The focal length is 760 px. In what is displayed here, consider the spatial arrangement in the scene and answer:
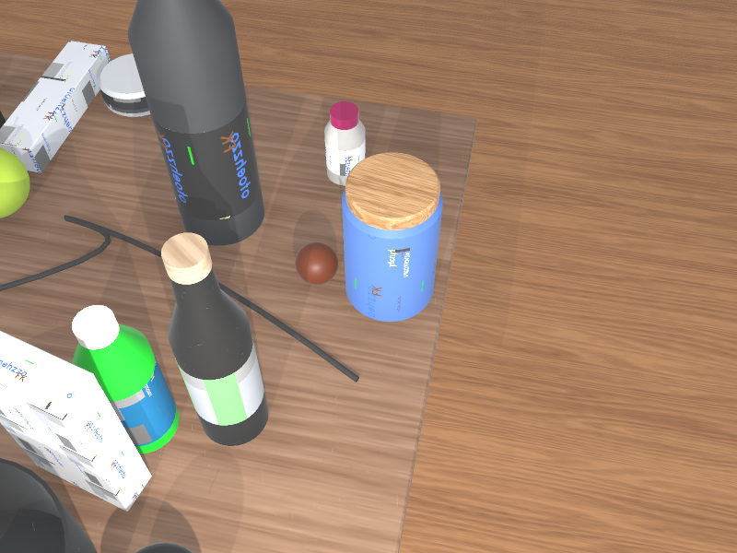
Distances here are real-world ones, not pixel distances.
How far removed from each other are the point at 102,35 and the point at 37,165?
5.812 feet

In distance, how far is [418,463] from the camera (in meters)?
1.550

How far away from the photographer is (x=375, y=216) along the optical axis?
2.034 ft

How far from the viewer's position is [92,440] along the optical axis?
0.533m

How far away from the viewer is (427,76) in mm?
2301

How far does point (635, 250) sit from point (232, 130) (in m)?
1.436

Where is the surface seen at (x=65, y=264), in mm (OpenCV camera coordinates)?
(-307, -13, 772)

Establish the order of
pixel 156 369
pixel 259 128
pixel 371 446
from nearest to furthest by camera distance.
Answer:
pixel 156 369 → pixel 371 446 → pixel 259 128

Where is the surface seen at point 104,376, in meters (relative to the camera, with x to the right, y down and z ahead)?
(-0.194, 0.074, 0.560)

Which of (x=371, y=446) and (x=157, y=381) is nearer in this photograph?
(x=157, y=381)

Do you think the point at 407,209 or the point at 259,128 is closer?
the point at 407,209

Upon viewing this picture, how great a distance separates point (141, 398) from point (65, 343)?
17.4 centimetres

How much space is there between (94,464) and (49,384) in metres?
0.081

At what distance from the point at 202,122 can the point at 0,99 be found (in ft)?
1.382

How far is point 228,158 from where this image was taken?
2.314 ft

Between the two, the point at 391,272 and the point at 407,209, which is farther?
the point at 391,272

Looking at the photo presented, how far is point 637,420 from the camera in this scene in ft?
5.271

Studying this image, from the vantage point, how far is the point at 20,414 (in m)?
0.531

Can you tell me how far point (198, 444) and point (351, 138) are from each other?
0.346m

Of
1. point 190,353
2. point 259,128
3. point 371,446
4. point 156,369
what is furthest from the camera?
point 259,128

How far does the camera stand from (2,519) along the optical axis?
24.21 inches

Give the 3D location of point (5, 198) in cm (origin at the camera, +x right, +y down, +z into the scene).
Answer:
(-37.2, -8.0, 77.9)

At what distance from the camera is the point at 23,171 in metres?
0.797
